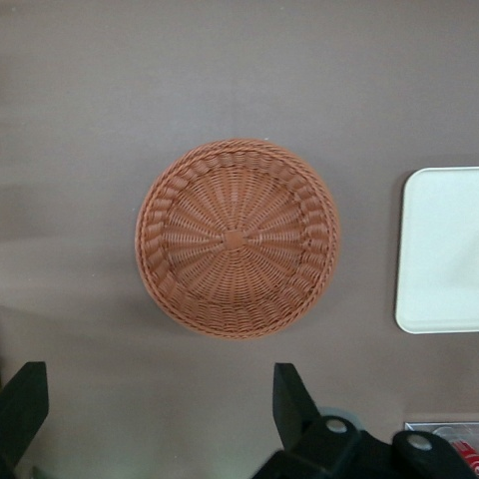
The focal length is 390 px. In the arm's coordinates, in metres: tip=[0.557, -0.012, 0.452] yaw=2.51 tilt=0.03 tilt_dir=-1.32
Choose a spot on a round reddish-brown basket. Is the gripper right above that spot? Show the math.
Round reddish-brown basket: pixel (237, 225)
Going straight down, the gripper lands at: (188, 236)
Offset right in the image ≈ 0.074 m
Offset up in the image ≈ 0.016 m
Image right, in the arm's axes = (cos(yaw), sin(yaw)) = (cos(2.51), sin(2.51)) = (-0.807, 0.590)
Image up, in the arm's axes = (-sin(yaw), cos(yaw)) = (-0.590, -0.807)
Move = offset right · image right + offset up · image up = 0.074 · (-0.807, 0.590) + 0.016 · (-0.590, -0.807) = (-0.069, 0.031) m
Target = tip + move = (0.557, -0.012) + (-0.069, 0.031) = (0.488, 0.019) m
Distance to move = √((-0.069)² + 0.031²) = 0.076 m
Lined up (within 0.02 m)? 0.076 ≥ 0.02, so no
